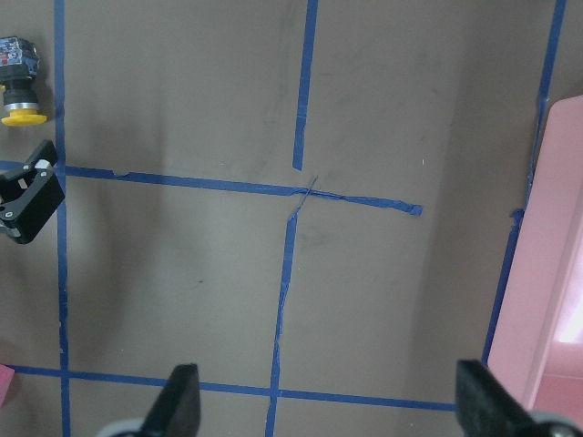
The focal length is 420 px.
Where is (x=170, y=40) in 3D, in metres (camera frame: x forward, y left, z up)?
(0.409, 0.118, 0.174)

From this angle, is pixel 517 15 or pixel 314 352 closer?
pixel 517 15

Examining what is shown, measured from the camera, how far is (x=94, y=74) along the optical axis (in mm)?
416

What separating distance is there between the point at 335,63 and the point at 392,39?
0.191 feet

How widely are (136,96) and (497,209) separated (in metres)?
0.39

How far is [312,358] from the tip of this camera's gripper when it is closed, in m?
0.34

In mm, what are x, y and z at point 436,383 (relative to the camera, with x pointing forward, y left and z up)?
(490, -167, -190)

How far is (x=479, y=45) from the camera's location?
0.41 m

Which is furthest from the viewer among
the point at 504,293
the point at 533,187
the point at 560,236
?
the point at 504,293

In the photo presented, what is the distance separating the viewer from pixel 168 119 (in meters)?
0.42

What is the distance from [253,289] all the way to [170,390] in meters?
0.34

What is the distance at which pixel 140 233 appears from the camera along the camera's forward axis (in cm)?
45.1

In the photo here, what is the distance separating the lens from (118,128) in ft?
1.40

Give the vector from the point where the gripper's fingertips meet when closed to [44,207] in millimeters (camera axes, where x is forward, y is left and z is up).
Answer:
(177, 211, 68)

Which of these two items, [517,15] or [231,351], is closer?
[517,15]

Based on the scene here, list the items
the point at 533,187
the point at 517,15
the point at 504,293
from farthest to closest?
1. the point at 504,293
2. the point at 533,187
3. the point at 517,15

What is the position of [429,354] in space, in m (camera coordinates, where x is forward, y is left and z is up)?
(0.481, -0.156, -0.154)

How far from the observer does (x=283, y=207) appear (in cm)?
44.4

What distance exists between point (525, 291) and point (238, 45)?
37.2cm

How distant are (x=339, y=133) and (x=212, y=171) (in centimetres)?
13.5

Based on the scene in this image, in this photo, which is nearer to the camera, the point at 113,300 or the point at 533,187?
the point at 533,187

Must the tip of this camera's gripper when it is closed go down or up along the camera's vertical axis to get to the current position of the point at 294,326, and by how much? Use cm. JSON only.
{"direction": "down", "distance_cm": 6.2}

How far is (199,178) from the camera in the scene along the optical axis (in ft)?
1.44

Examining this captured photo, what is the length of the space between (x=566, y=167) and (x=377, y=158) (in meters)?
0.17

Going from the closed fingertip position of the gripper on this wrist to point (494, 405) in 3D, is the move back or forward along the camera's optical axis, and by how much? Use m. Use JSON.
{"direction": "back", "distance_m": 0.043}

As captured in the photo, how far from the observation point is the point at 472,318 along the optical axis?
471mm

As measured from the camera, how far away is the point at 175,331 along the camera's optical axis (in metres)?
0.48
